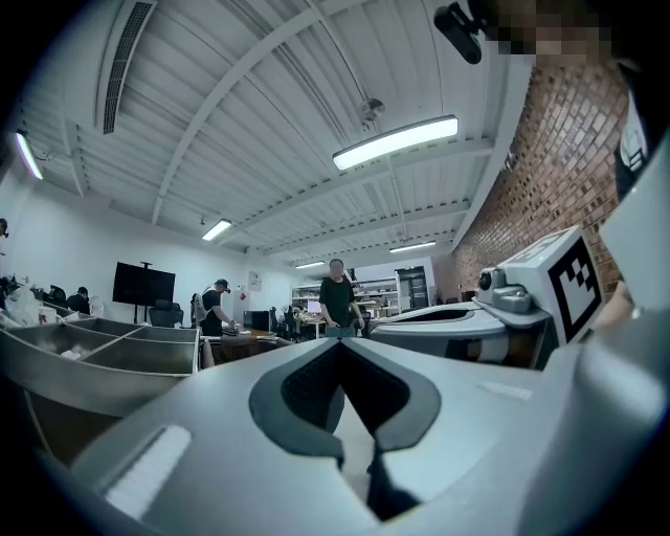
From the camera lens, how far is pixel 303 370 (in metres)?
0.069

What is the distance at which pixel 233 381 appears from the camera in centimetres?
5.2

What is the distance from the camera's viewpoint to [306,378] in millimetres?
70
